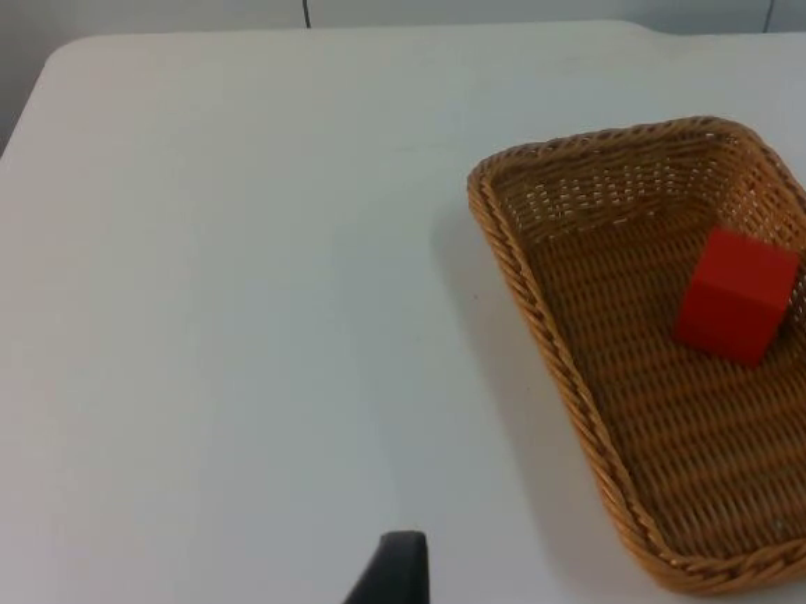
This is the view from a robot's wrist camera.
How far is the basket at <745, 477> away from the red block at <735, 300>? In centimetres, please. Tell me briefly.
Best guess: 9cm.
Where along the depth axis is the red block at <735, 300>, counting from the camera? In centimetres, please. Answer in a sentence.
The red block at <735, 300> sits about 45cm away.
depth from camera for the basket
In centimetres, please. Tell me briefly.
Maybe 44cm.
To grasp the red block at <735, 300>, what opening width is needed? In centimetres, please. Tell me briefly.
5cm or so.
